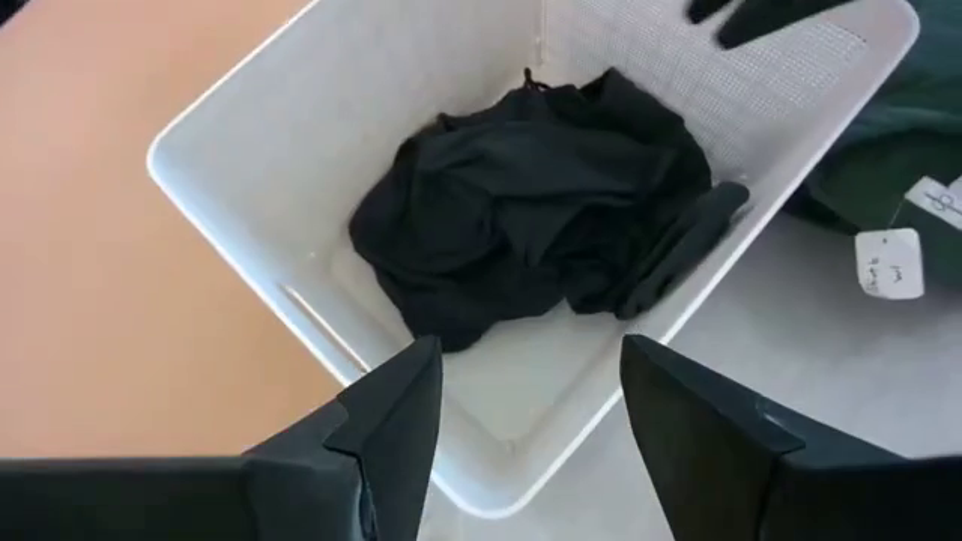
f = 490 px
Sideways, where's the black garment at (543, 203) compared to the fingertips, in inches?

1.4 in right.

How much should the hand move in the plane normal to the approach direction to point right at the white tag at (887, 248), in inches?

It's 11.0 in right and 1.8 in down in the gripper's frame.

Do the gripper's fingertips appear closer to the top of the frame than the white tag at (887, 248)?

No.

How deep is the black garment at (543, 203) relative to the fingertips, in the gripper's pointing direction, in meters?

Approx. 0.298 m.

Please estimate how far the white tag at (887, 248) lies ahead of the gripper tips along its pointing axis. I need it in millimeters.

Around 238 mm to go.

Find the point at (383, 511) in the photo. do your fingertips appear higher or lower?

In the photo, the fingertips appear higher than the point at (383, 511).

